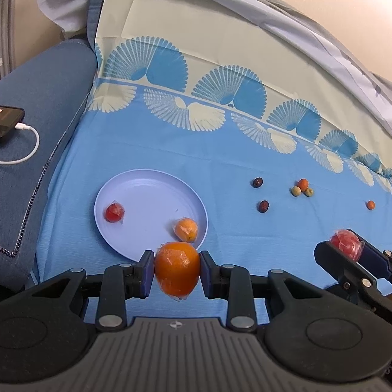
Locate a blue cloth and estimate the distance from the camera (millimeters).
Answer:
(245, 156), 622 millimeters

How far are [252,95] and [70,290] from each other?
2.617 feet

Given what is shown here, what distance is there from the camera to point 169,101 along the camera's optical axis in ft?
2.175

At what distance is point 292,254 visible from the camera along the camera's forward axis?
450mm

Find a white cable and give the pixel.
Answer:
[8,162]

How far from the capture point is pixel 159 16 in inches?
19.88

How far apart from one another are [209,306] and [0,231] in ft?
1.051

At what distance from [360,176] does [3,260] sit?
1.252 m

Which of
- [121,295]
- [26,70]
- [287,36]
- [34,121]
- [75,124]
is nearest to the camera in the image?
[121,295]

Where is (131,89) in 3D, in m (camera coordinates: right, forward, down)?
(-0.194, 0.620, -0.332)

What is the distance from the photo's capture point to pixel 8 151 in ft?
0.698

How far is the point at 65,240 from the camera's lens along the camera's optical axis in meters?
0.303

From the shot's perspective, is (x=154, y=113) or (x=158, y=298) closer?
(x=158, y=298)

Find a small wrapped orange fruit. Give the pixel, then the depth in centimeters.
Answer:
(186, 229), 36.8 centimeters

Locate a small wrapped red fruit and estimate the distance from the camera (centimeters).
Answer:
(114, 212), 34.6 centimeters

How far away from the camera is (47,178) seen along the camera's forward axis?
336 millimetres

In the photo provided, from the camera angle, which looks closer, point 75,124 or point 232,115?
point 75,124

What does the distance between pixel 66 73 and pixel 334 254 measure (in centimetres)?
57.3

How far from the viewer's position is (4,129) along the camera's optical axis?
202 millimetres

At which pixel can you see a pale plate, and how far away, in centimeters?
(151, 193), 42.3 centimeters

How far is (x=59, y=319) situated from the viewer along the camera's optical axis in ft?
0.170

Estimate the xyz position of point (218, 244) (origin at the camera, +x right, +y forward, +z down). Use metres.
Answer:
(0.042, 0.406, 0.089)
